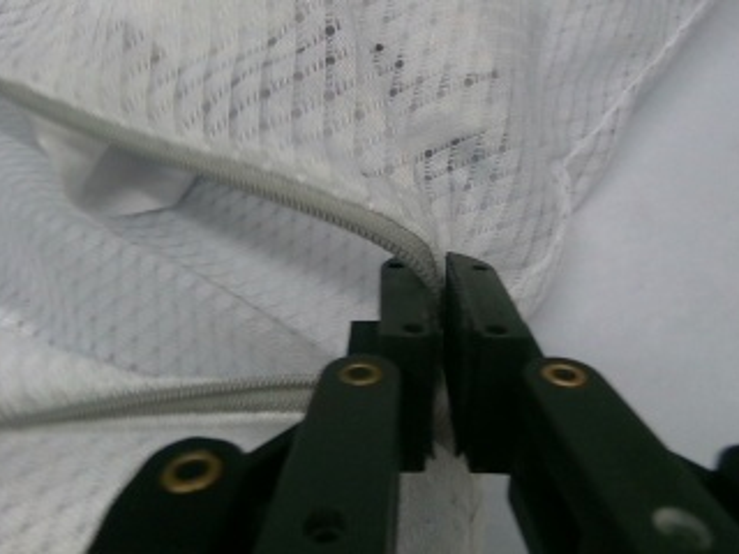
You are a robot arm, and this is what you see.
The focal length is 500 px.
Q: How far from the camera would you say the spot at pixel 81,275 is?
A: 14.3 centimeters
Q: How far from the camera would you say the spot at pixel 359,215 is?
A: 10.0 centimeters
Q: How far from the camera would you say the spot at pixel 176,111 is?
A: 11.5 centimeters
